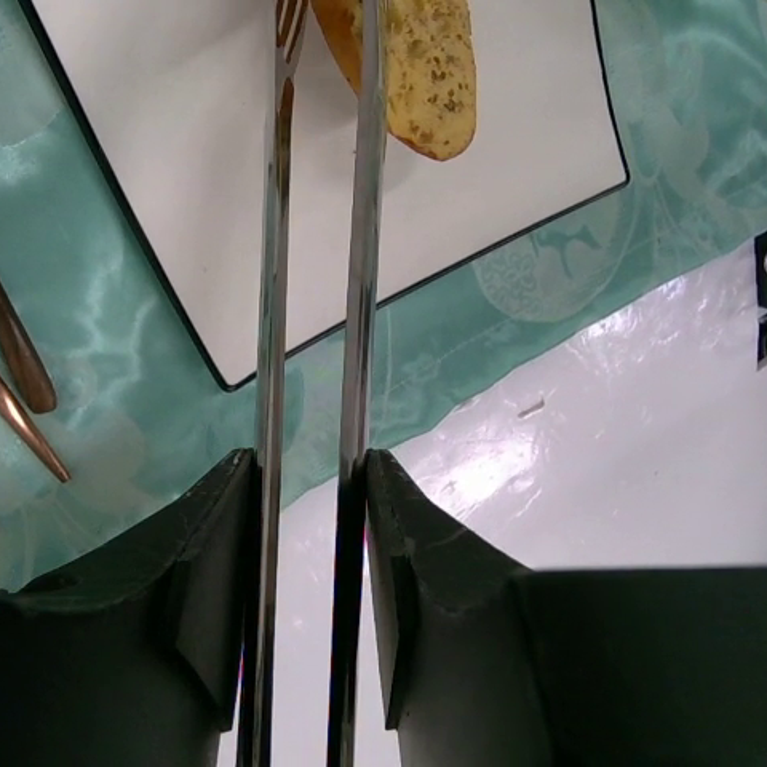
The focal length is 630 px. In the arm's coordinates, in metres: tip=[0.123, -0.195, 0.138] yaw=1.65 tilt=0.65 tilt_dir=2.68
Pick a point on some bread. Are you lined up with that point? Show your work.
Bread: at (427, 72)
Where the gripper would land, going straight down: (211, 343)
Offset right in the image ~ 0.070 m
Offset up in the image ~ 0.096 m
Image right, in the arm's axes = (cos(yaw), sin(yaw)) = (cos(1.65), sin(1.65)) = (-0.079, 0.997)
Image up, in the arm's axes = (-sin(yaw), cos(yaw)) = (-0.997, -0.079)
Move = offset right * image right + offset up * image up = 0.070 * (-0.079, 0.997) + 0.096 * (-0.997, -0.079) = (-0.101, 0.062) m
New position = tip + move = (0.123, -0.195) + (-0.101, 0.062) = (0.022, -0.133) m
Distance to move = sqrt((-0.101)**2 + 0.062**2) = 0.119 m
Lined up (within 0.02 m)? 0.119 >= 0.02, so no
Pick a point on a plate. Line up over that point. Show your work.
Plate: at (168, 160)
Where the gripper would land, going straight down: (211, 343)
Offset right in the image ~ -0.012 m
Offset up in the image ~ 0.069 m
Image right, in the arm's axes = (cos(yaw), sin(yaw)) = (cos(1.65), sin(1.65)) = (-0.079, 0.997)
Image up, in the arm's axes = (-sin(yaw), cos(yaw)) = (-0.997, -0.079)
Move = offset right * image right + offset up * image up = -0.012 * (-0.079, 0.997) + 0.069 * (-0.997, -0.079) = (-0.068, -0.017) m
New position = tip + move = (0.123, -0.195) + (-0.068, -0.017) = (0.055, -0.212) m
Distance to move = sqrt((-0.068)**2 + (-0.017)**2) = 0.070 m
Lined up to begin with (within 0.02 m)? 0.070 >= 0.02, so no
